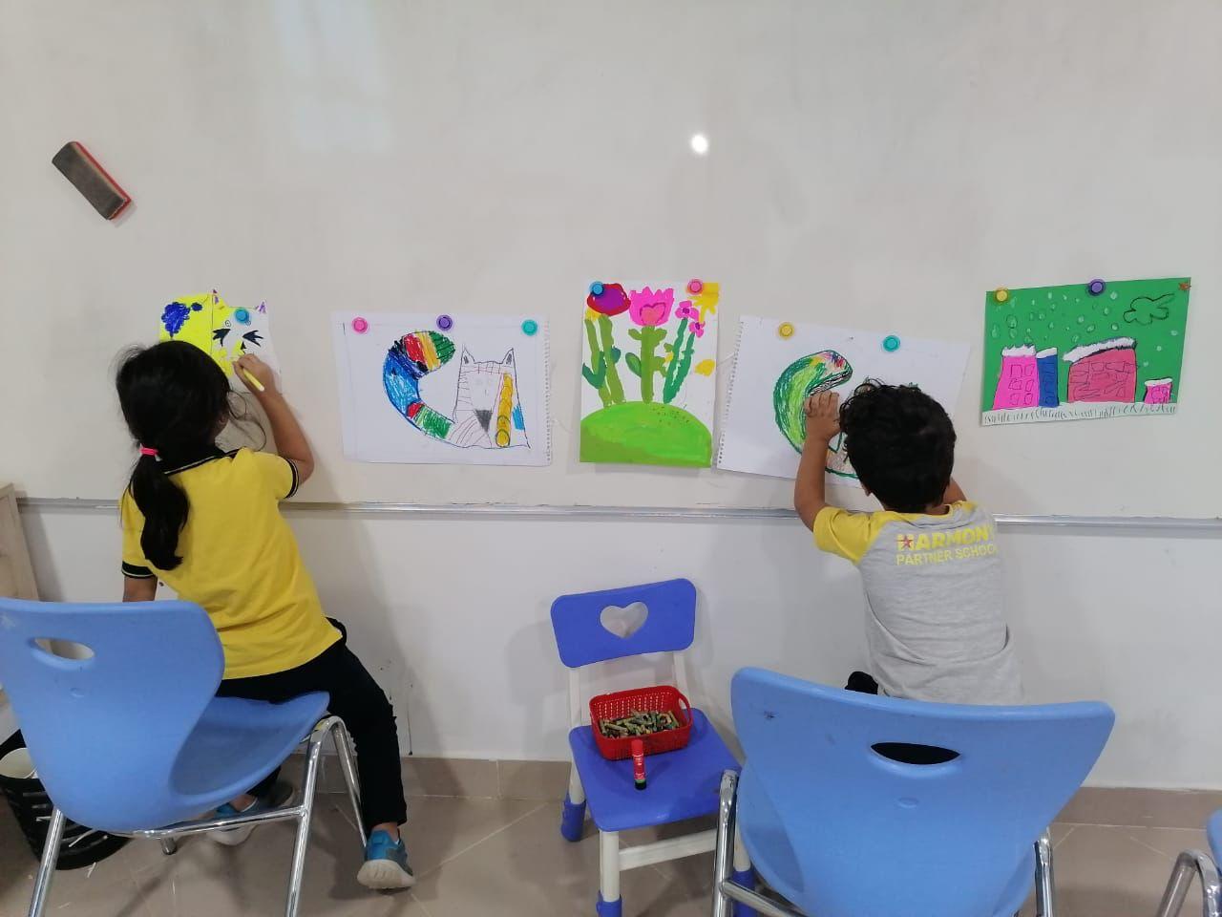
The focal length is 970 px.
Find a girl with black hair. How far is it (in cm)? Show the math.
Pixel: (247, 572)
Opposite edges: (148, 349), (393, 885)
Span in pixels = √((393 - 148)² + (885 - 349)²) = 589 px
Actual span ≈ 76.2 cm
Depth = focal length · actual span / span in pixels = 970 · 76.2 / 589 = 125.5 cm
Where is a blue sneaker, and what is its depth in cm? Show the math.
Pixel: (254, 807)
Opposite edges: (214, 841), (291, 784)
Span in pixels = √((291 - 214)² + (841 - 784)²) = 96 px
Actual span ≈ 14.9 cm
Depth = focal length · actual span / span in pixels = 970 · 14.9 / 96 = 150.6 cm
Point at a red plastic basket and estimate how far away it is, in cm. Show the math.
Pixel: (644, 706)
Opposite edges: (590, 724), (690, 715)
Span in pixels = √((690 - 590)² + (724 - 715)²) = 100 px
Actual span ≈ 14.7 cm
Depth = focal length · actual span / span in pixels = 970 · 14.7 / 100 = 142.6 cm
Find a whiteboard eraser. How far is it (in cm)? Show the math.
Pixel: (91, 180)
Opposite edges: (60, 148), (121, 212)
Span in pixels = √((121 - 60)² + (212 - 148)²) = 88 px
Actual span ≈ 11.7 cm
Depth = focal length · actual span / span in pixels = 970 · 11.7 / 88 = 129.0 cm
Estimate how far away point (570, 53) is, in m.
1.226
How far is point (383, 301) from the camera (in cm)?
132.1
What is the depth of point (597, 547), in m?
1.428
